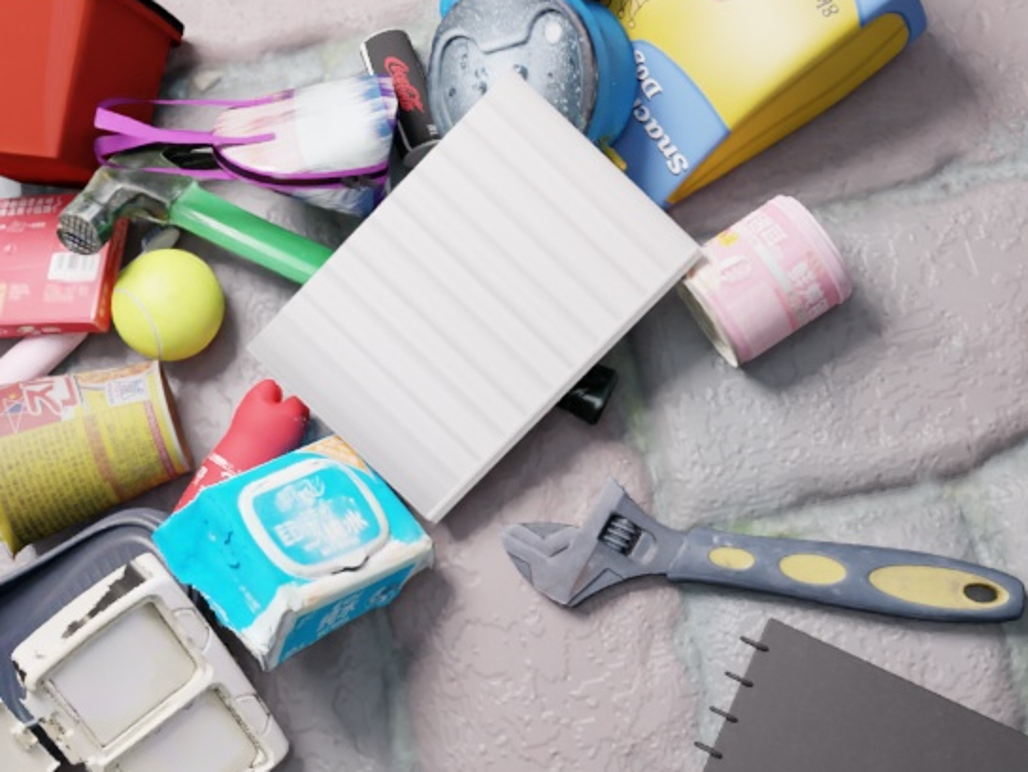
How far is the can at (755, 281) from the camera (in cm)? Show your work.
Edges: (698, 320), (829, 234)
Physical size parallel to the image plane ≈ 8.5 cm
Size in pixels = √((829 − 698)² + (320 − 234)²) = 157 px
Focal length ≈ 1730 px
Distance from the camera = focal length × physical size ÷ size in pixels = 1730 × 8.5 ÷ 157 = 93.7 cm
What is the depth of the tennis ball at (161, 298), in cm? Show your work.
Edges: (111, 305), (225, 305)
Physical size parallel to the image plane ≈ 6.7 cm
Size in pixels = 225 − 111 = 114 px
Distance from the camera = focal length × physical size ÷ size in pixels = 1730 × 6.7 ÷ 114 = 101.7 cm
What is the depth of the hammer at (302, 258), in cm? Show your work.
Edges: (78, 194), (617, 375)
Physical size parallel to the image plane ≈ 32.5 cm
Size in pixels = √((617 − 78)² + (375 − 194)²) = 569 px
Distance from the camera = focal length × physical size ÷ size in pixels = 1730 × 32.5 ÷ 569 = 98.8 cm
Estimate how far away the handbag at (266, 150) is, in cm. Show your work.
Edges: (97, 108), (389, 166)
Physical size parallel to the image plane ≈ 17.0 cm
Size in pixels = √((389 − 97)² + (166 − 108)²) = 298 px
Distance from the camera = focal length × physical size ÷ size in pixels = 1730 × 17.0 ÷ 298 = 98.7 cm
